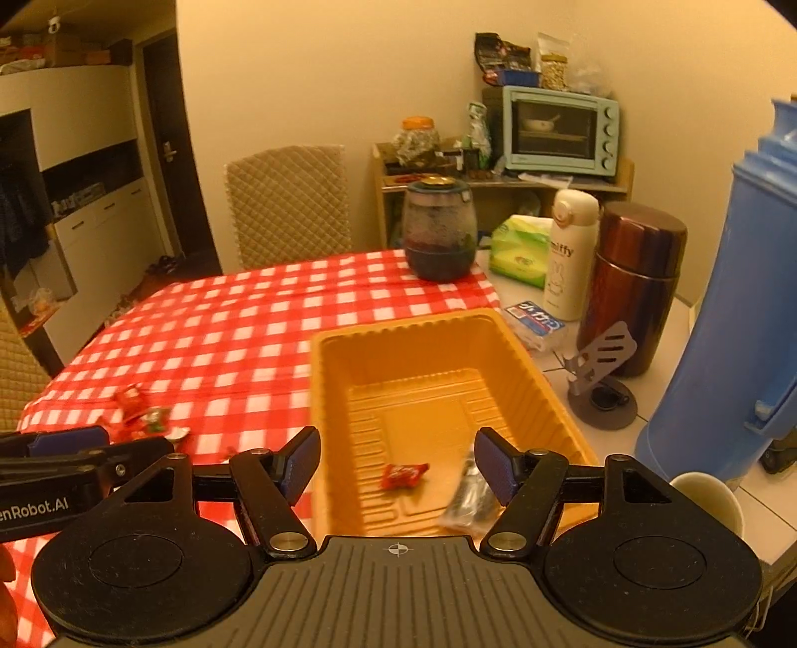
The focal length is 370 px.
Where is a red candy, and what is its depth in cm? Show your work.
Position in the image: (403, 475)
Edges: (381, 478), (423, 477)
Size in the image = √((423 − 381)² + (478 − 477)²) = 42 px
Actual size ≈ 3.7 cm
Distance from the camera = focal length × actual size ÷ size in the image = 370 × 3.7 ÷ 42 = 32.6 cm
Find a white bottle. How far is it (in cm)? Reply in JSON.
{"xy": [568, 254], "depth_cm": 45.4}
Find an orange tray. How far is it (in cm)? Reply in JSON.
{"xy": [398, 324], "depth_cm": 41.3}
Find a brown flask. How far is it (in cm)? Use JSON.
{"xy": [632, 284], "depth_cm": 34.5}
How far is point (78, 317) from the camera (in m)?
1.725
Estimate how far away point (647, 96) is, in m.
0.789
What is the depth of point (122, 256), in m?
2.201
